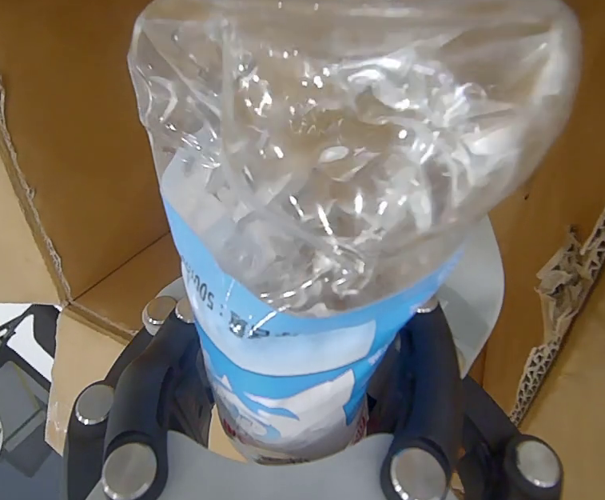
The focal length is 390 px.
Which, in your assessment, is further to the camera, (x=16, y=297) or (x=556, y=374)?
(x=16, y=297)

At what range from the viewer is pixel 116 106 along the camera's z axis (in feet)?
0.898

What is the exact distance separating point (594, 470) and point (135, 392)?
15.8cm

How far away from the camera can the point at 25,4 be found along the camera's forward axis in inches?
7.56

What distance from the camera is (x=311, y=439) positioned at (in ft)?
0.317

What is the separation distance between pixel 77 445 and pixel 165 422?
0.054 feet

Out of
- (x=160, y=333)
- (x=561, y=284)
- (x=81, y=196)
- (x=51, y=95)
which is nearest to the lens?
(x=160, y=333)

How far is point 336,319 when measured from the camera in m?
0.072

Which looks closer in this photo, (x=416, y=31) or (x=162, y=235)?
(x=416, y=31)

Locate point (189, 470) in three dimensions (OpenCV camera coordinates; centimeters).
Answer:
(-1.8, 3.5, 6.6)

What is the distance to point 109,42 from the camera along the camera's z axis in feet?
0.814

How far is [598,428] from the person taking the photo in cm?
13.7

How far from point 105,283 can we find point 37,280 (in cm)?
4.8

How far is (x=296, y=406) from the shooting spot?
0.284 feet

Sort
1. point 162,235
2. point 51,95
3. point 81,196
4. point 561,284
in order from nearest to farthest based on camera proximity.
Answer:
point 561,284 < point 51,95 < point 81,196 < point 162,235

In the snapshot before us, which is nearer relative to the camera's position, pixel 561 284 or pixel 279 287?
pixel 279 287

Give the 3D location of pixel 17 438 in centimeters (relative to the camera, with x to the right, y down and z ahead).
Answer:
(-106.7, 71.5, 146.4)

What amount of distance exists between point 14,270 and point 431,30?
33.3 centimetres

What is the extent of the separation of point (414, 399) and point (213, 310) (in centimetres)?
4.1

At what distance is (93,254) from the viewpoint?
302 mm

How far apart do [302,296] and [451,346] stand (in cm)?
4.0

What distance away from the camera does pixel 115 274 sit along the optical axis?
1.029 ft

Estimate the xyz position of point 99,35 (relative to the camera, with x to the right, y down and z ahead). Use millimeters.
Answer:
(-143, -145, 239)
